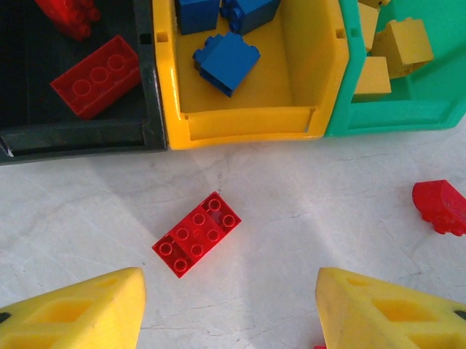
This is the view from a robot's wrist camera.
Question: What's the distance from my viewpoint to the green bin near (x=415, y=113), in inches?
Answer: 9.0

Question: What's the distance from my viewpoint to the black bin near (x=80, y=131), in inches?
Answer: 7.5

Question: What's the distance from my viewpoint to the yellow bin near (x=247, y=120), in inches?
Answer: 8.1

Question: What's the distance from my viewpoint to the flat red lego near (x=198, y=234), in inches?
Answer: 8.4

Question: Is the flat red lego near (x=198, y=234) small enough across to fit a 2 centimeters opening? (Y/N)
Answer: N

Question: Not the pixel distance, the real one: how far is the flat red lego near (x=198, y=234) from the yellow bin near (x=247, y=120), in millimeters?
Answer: 92

